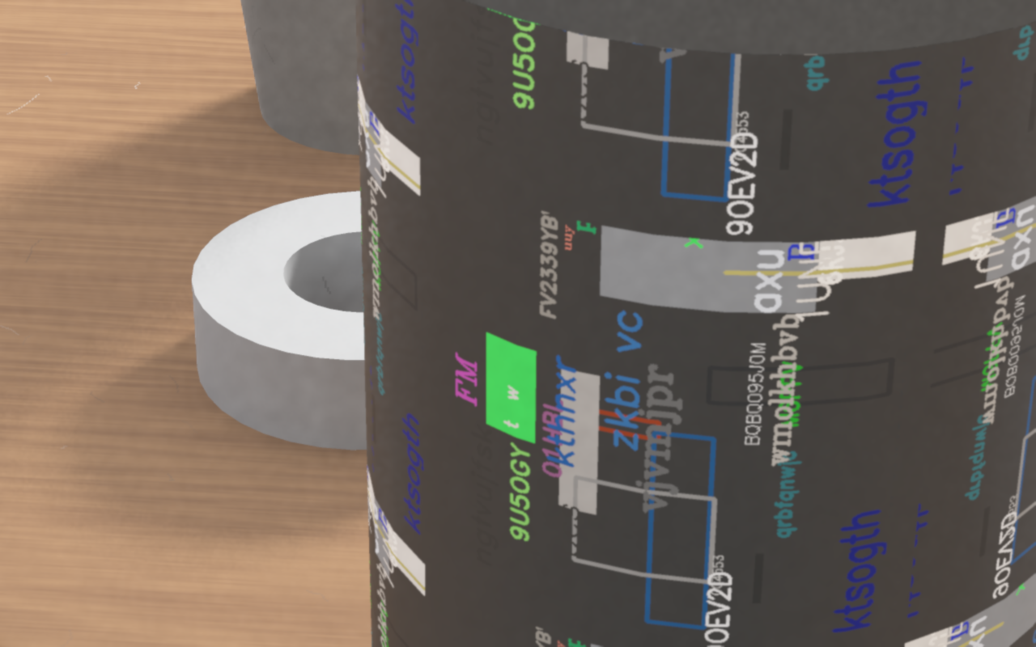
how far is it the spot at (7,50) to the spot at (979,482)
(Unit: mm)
It's about 392 millimeters.
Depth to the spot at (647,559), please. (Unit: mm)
Maybe 291 millimeters.
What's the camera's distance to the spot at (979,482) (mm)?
Depth: 294 millimeters.
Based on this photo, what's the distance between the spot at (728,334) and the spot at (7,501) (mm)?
The distance is about 225 millimeters.
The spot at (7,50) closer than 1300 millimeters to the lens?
yep
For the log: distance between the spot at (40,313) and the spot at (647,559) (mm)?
It's about 261 millimeters.
